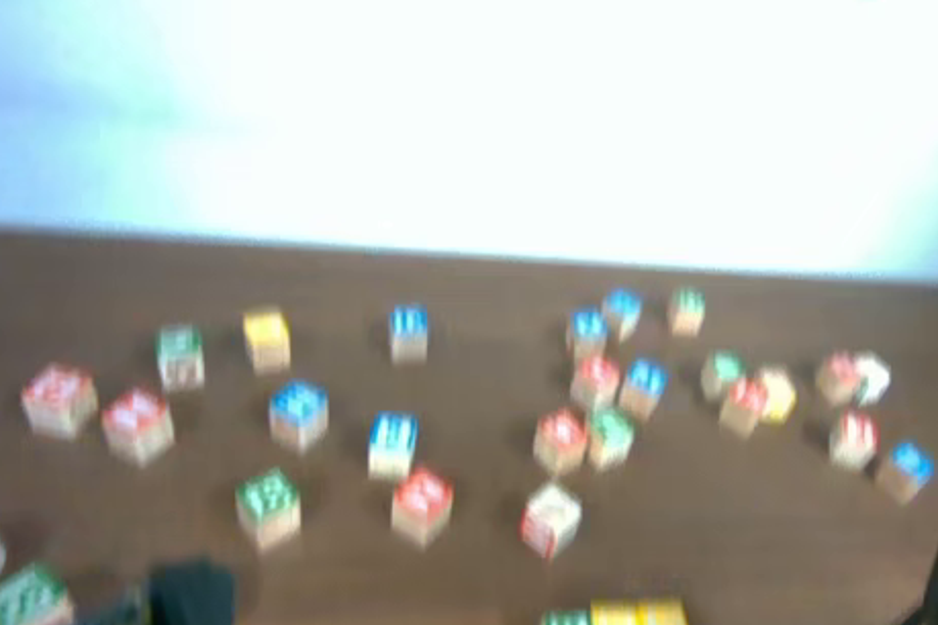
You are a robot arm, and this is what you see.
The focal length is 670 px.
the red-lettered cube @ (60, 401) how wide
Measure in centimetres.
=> 5.4 centimetres
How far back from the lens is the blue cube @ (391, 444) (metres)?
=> 0.478 metres
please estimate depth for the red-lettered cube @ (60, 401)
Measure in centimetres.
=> 44.5 centimetres
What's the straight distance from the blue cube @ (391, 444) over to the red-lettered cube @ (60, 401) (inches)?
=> 8.8 inches
